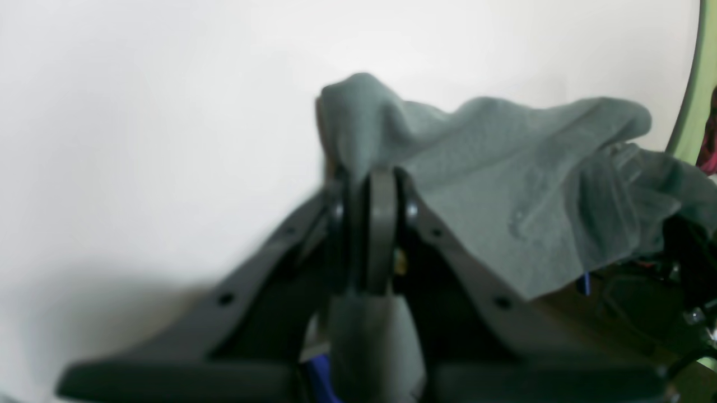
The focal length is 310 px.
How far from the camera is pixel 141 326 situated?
100mm

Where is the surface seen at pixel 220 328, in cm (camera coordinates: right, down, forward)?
(-2.7, 2.3, 5.6)

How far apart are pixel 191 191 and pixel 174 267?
0.026m

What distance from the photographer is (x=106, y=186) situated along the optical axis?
0.084 metres

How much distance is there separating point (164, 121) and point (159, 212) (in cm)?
2.8

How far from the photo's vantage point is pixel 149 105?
0.274ft

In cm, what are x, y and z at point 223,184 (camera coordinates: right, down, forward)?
(-4.7, -0.7, 10.1)

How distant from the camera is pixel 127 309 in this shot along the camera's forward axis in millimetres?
96

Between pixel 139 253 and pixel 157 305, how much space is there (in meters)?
0.020

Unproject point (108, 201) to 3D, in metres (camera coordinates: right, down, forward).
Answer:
(-0.072, -0.001, 0.085)

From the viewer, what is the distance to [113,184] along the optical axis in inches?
3.33

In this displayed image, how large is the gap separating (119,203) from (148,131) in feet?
0.074

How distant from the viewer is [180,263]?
100mm

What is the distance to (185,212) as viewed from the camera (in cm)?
9.7

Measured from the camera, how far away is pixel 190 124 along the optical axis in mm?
90

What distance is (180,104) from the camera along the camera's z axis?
8.7 centimetres
